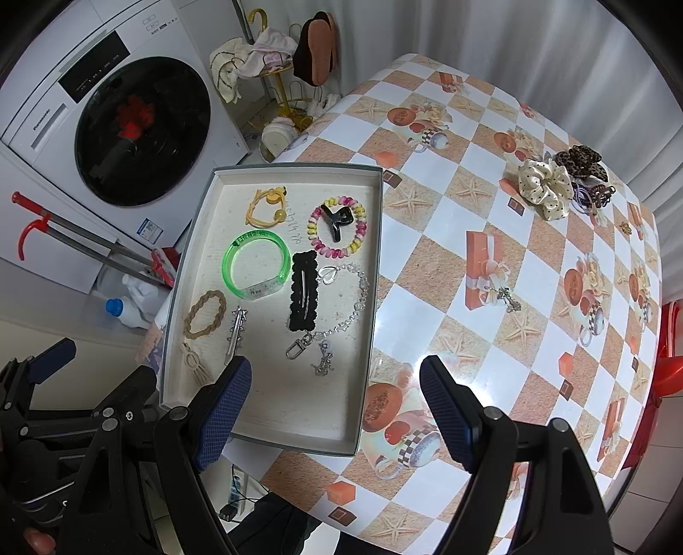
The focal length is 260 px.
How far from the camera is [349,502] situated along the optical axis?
0.697 feet

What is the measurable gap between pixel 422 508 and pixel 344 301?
251 mm

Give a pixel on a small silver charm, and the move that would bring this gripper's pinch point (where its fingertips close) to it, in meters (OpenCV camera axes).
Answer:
(508, 299), offset (0.197, -0.027, 0.123)

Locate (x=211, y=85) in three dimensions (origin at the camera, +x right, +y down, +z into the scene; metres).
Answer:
(-0.422, -0.705, 0.618)

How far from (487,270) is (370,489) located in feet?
0.894

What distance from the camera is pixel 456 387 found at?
0.088 m

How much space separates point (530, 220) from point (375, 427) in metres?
0.325

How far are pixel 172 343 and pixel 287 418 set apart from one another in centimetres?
15.0

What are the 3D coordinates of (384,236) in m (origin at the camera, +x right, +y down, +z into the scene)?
(0.055, -0.061, 0.284)

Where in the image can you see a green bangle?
(255,265)

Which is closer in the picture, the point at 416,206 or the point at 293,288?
the point at 293,288

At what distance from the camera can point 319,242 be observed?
0.274 metres

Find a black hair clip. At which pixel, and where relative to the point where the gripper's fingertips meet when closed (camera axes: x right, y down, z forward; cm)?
(304, 297), offset (-3.1, -3.1, 13.0)

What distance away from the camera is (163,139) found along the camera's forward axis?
1.986ft

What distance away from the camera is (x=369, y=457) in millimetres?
226

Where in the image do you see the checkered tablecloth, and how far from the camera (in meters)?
[491,239], 0.272 meters

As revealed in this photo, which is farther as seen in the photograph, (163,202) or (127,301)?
(163,202)

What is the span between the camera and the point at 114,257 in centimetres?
57.2

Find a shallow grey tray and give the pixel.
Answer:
(372,273)

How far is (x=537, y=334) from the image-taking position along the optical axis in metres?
0.238

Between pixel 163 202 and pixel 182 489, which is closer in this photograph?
pixel 182 489

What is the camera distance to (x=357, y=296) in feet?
0.870

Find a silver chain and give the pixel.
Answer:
(360,305)
